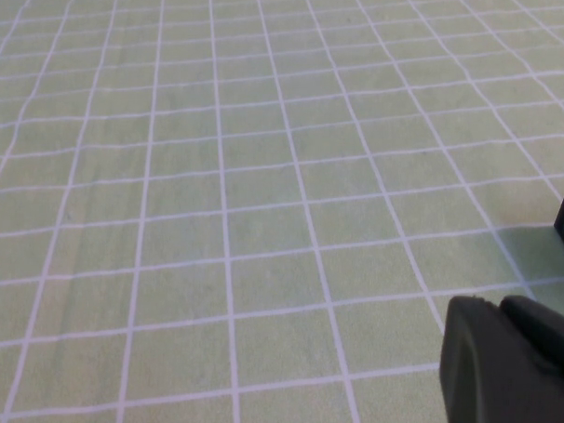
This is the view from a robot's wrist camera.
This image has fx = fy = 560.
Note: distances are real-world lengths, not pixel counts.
The straight-line distance between pixel 225,137 and pixel 127,146 is sixty-six millimetres.
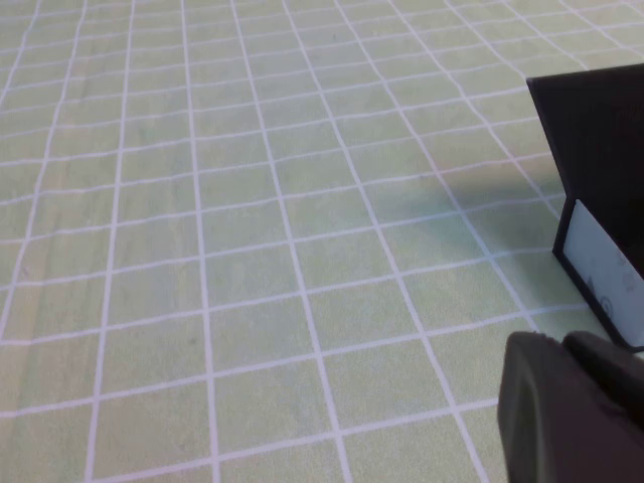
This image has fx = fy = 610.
The straight-line distance between pixel 562,173 and pixel 34,214 is two hundred eighty-six millimetres.
